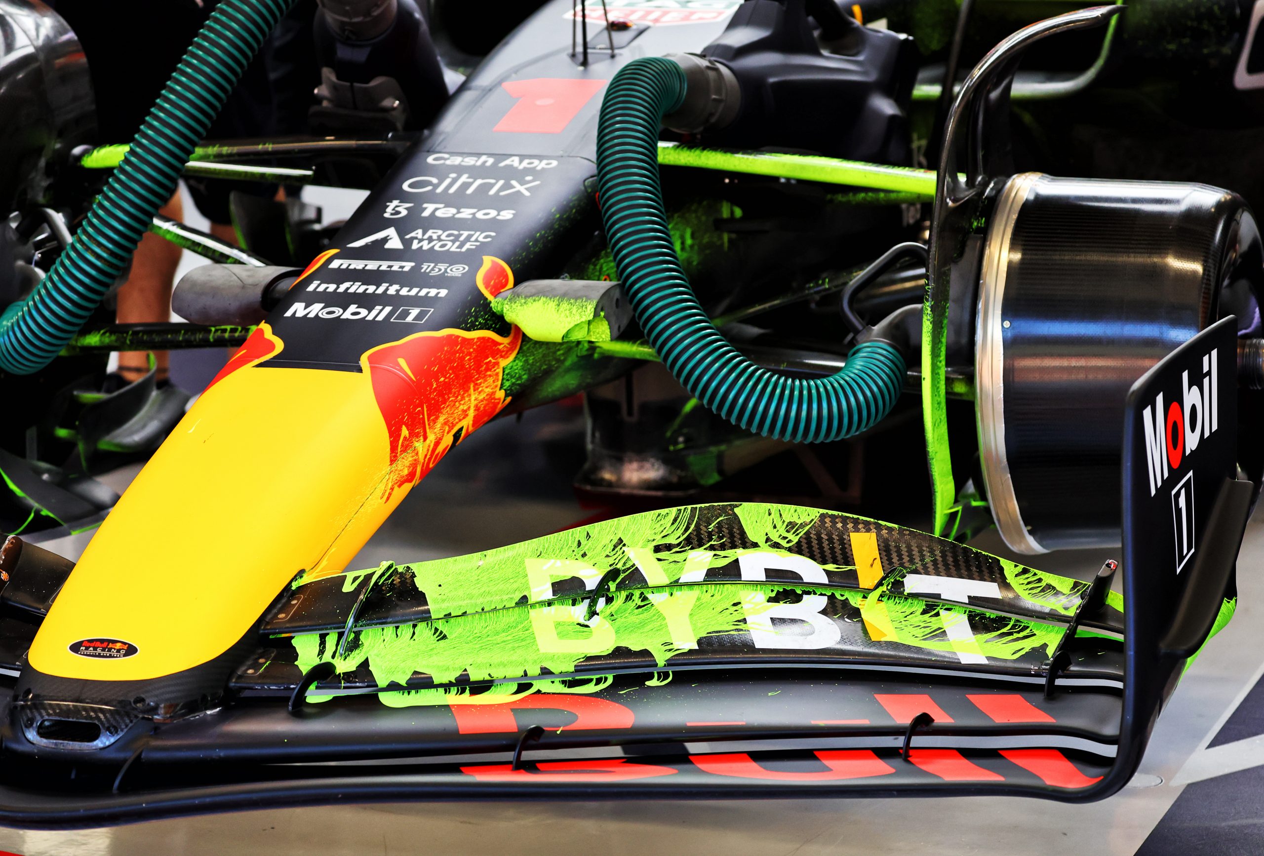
- Give the depth of the teal corrugated hose at (680, 303) relative to the camera. Reply in plain English.
- Estimated at 2.47 m.
- What's the depth of the silver metal rim in this frame? Reply in plain English.
- Depth: 2.36 m.
- What depth does the camera see the yellow nose section at? Reply in plain English.
- 2.25 m, roughly.
- Looking at this photo, would you say the spot at (964, 694) is nearer to the camera than the spot at (475, 223)?
- yes
- Judging from the image, how far is the silver metal rim at (998, 369) from the yellow nose section at (226, 523)? Reply in plain English.
- My estimate is 0.88 m.
- Distance between the spot at (38, 127) and the teal corrugated hose at (680, 303) please
Reply in plain English.
- That's roughly 1.10 m.
- Depth of the spot at (473, 386) from the viewer? Reply in plain English.
- Estimated at 2.55 m.
- the depth at the spot at (38, 127)? Reply in plain English.
- About 3.00 m.
